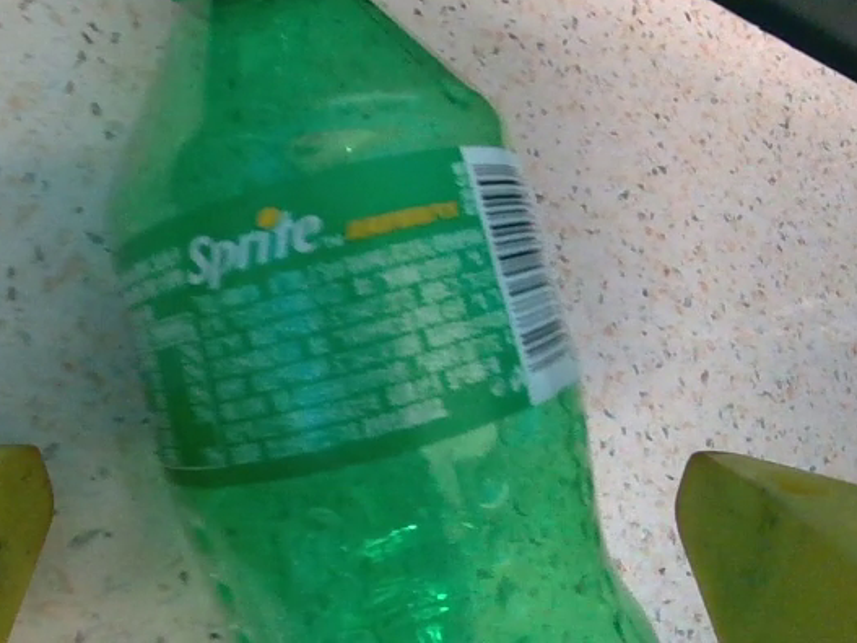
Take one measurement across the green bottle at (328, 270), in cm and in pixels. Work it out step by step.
Real span: about 5.3 cm
Edges: (135, 325), (533, 213)
Span in the image = sqrt((533 - 135)^2 + (325 - 213)^2) = 413 px
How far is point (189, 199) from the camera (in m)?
0.074
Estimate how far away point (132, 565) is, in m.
0.104
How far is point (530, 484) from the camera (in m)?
0.072
